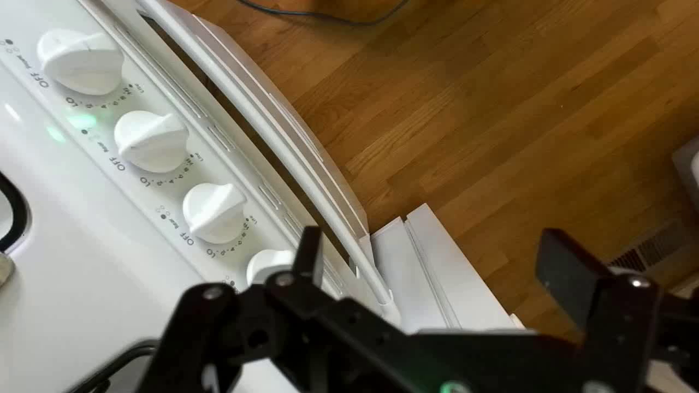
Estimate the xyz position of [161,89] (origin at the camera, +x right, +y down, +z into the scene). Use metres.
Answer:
(-0.156, -0.088, 0.327)

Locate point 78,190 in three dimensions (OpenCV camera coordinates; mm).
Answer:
(-176, -5, 258)

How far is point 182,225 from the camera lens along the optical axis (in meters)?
0.300

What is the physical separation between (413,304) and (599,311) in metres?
0.711

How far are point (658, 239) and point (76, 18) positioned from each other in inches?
63.92

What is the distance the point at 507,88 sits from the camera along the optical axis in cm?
118.9

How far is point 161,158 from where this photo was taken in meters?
0.296

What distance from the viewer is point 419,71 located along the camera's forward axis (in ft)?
3.800

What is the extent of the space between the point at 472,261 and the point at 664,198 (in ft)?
2.154

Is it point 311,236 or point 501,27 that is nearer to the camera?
point 311,236

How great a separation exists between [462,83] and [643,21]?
555mm

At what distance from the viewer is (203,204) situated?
30.3cm

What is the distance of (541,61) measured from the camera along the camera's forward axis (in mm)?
1173

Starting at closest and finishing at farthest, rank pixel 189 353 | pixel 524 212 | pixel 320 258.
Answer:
1. pixel 189 353
2. pixel 320 258
3. pixel 524 212

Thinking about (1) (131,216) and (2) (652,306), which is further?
(1) (131,216)

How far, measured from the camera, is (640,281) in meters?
0.115

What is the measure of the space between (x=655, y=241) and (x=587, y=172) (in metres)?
0.349

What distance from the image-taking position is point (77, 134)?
270mm

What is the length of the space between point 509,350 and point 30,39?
1.113ft

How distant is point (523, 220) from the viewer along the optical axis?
1.299 meters

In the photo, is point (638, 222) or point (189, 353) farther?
point (638, 222)

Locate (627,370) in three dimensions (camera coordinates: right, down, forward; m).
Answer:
(0.051, 0.032, 0.074)

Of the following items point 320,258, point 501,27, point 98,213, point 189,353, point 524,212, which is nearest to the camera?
point 189,353
